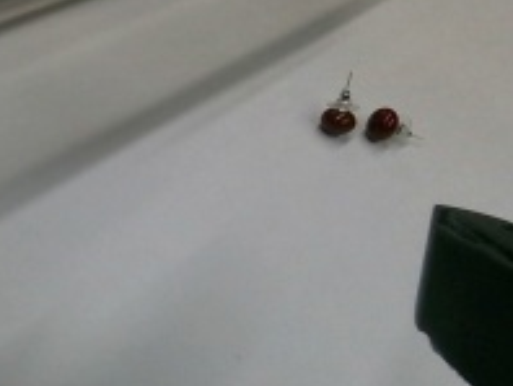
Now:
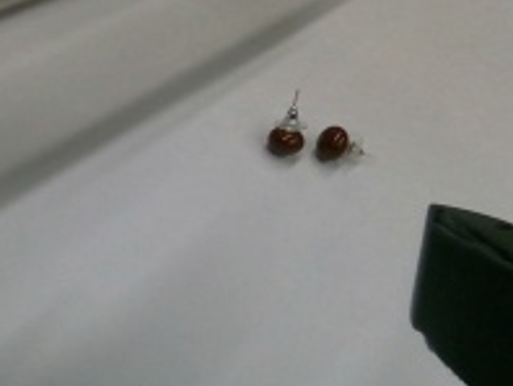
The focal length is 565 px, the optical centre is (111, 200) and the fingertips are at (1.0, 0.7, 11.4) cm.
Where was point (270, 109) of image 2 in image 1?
[323, 92]
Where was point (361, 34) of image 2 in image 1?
[404, 28]
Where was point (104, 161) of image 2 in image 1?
[166, 138]
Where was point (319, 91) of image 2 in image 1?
[369, 78]
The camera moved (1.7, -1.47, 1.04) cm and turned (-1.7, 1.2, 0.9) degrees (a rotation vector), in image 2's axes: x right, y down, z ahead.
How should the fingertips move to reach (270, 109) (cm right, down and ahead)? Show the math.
Same point in image 1: (323, 92)
Lens distortion: small
Corrected for the turn = (323, 92) rotated by (1.7, -1.2, -0.9) degrees = (309, 72)
Parallax in x = 309 - 270 = 39 px
Pixels from centre = 309 - 111 = 198 px
Depth = (focal length * move right - pixels from centre * move ahead) / parallax = (565 * 1.7 - 198 * 1.04) / 39 = (960.5 - 205.92) / 39 = 754.58 / 39 = 19.3 cm
Right of the camera = (x - centre x) * depth / focal length = (270 - 111) * 19.3 / 565 = 5.4 cm
Down from the camera = (y - centre y) * depth / focal length = (109 - 200) * 19.3 / 565 = -3.1 cm
Offset = (right, down, depth) - fingertips = (5.4, -3.1, 19.3) - (1.0, 0.7, 11.4) = (4.4, -3.8, 7.9) cm
Would closing now pinch that exact spot? no
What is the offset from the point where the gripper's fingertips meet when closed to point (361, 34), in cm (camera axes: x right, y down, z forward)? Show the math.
Same point in image 1: (404, 28)
Lens distortion: small
Corrected for the turn = (404, 28) rotated by (1.7, -1.2, -0.9) degrees = (389, 7)
Parallax in x = 389 - 361 = 28 px
Pixels from centre = 389 - 111 = 278 px
Depth = (focal length * move right - pixels from centre * move ahead) / parallax = (565 * 1.7 - 278 * 1.04) / 28 = (960.5 - 289.12) / 28 = 671.38 / 28 = 24.0 cm
Right of the camera = (x - centre x) * depth / focal length = (361 - 111) * 24.0 / 565 = 10.6 cm
Down from the camera = (y - centre y) * depth / focal length = (34 - 200) * 24.0 / 565 = -7.1 cm
Offset = (right, down, depth) - fingertips = (10.6, -7.1, 24.0) - (1.0, 0.7, 11.4) = (9.6, -7.8, 12.6) cm
Would closing now pinch that exact spot? no
